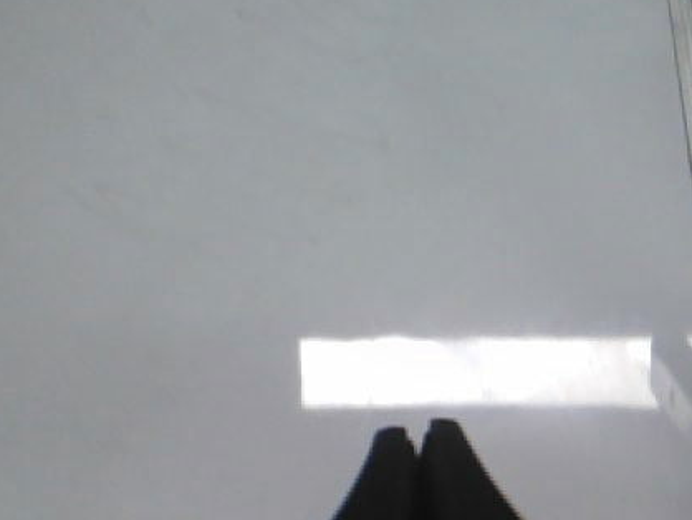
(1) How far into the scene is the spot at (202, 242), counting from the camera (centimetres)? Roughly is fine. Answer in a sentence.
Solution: The spot at (202, 242) is at a depth of 30 centimetres.
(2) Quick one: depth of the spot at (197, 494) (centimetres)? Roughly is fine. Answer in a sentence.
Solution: The estimated depth of the spot at (197, 494) from the camera is 26 centimetres.
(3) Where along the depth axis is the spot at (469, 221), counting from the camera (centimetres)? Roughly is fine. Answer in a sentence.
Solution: The camera is separated from the spot at (469, 221) by 29 centimetres.
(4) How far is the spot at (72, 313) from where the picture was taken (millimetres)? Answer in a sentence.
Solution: Relative to the camera, the spot at (72, 313) sits at a depth of 295 millimetres.
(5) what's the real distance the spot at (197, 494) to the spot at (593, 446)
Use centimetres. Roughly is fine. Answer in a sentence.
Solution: Measured in 3D, the distance from the spot at (197, 494) to the spot at (593, 446) is 12 centimetres.
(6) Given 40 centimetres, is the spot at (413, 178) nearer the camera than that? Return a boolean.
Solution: True
